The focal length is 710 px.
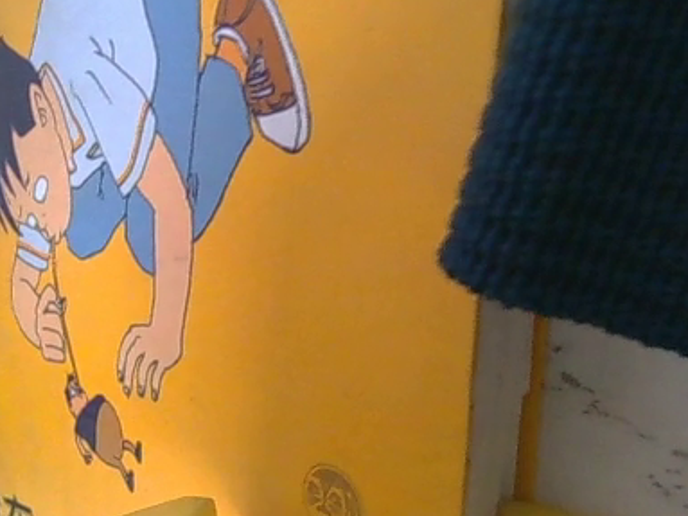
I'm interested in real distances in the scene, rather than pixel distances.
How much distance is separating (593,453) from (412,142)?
4.4 centimetres

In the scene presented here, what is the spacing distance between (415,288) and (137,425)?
0.063 m

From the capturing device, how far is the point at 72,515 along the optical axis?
13.4cm

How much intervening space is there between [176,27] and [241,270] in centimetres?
3.4

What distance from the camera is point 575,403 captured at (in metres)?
0.085

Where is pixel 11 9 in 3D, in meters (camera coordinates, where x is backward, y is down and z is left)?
(-0.126, -0.044, 0.059)

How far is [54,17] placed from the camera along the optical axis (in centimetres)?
11.7

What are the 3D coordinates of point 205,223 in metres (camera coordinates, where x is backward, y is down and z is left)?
(-0.097, -0.005, 0.019)

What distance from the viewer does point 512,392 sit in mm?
83

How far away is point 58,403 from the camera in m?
0.133

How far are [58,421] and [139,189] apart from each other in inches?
2.15

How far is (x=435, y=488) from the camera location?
7.7cm

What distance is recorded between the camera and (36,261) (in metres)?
0.133

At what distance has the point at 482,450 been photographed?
3.05 inches

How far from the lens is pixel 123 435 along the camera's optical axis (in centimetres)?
11.9

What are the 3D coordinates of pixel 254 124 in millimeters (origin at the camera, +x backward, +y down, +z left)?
(-88, -16, 11)

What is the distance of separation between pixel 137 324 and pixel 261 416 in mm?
30

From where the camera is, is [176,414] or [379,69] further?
[176,414]

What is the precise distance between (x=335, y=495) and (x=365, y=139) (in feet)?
0.143

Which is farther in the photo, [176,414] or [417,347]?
[176,414]

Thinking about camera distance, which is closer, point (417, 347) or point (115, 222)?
point (417, 347)
